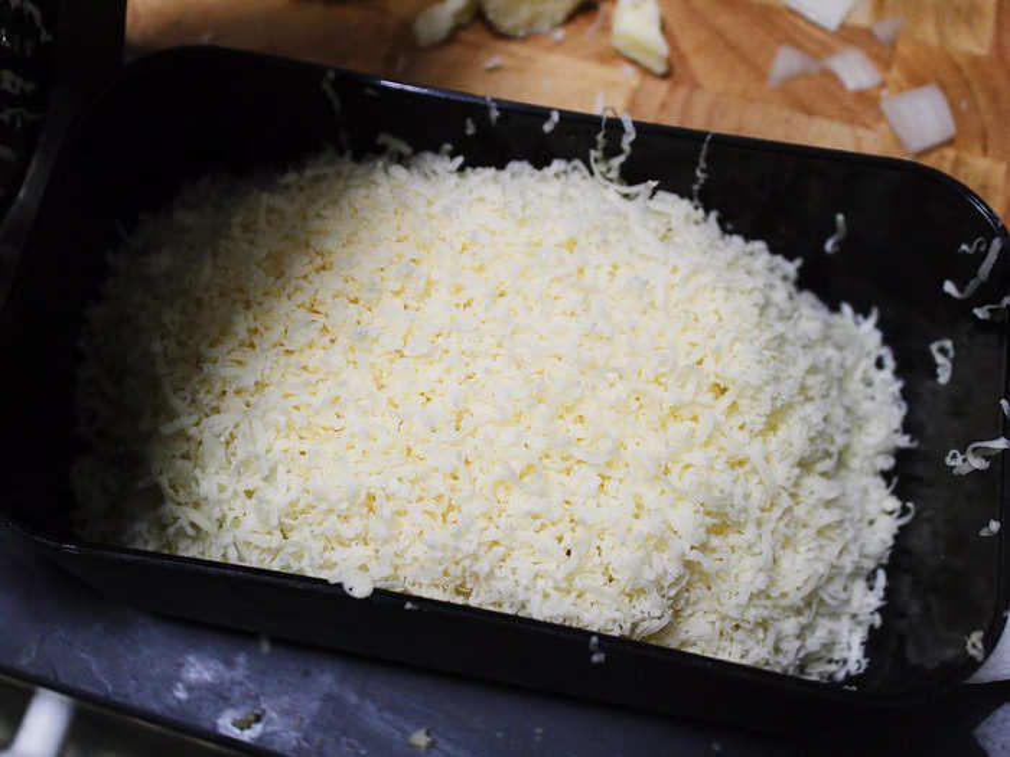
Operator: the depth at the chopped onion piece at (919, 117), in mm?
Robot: 334 millimeters, roughly.
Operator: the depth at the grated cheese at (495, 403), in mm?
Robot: 285 millimeters, roughly.
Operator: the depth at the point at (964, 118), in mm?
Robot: 335 millimeters, roughly.
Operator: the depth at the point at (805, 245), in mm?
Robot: 321 millimeters, roughly.
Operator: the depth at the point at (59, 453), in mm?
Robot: 304 millimeters, roughly.
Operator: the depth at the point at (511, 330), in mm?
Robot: 292 millimeters, roughly.
